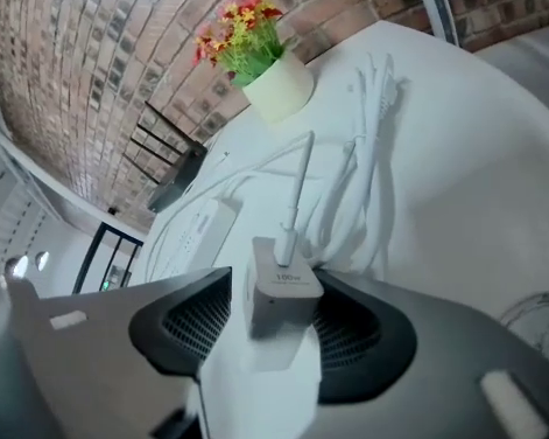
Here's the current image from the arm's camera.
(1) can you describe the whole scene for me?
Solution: a gripper is working over a white table with a charger, some bundled cables and a power strip on it. further back there's a black router with antennas and a pot of red and yellow flowers. a brick-patterned wall runs behind the table.
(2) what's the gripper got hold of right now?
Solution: it's got a white charger block with a cable plugged into it between its black ribbed fingers.
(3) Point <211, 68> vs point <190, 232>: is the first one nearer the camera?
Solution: no
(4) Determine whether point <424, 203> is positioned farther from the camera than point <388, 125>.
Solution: no
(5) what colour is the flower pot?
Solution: white or cream
